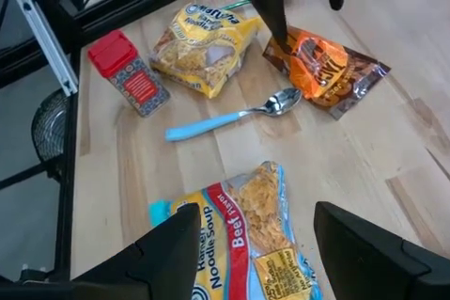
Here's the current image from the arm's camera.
Question: In the direction the gripper is pointing, how far off is the beef ramen packet near (246, 254)?
Answer: ~9.0 centimeters

Question: sideways move needed to align with the beef ramen packet near (246, 254)?
Answer: Left 0.2 centimeters

Question: End effector frame, image vertical: up or down toward the beef ramen packet near (246, 254)?
Answer: Down

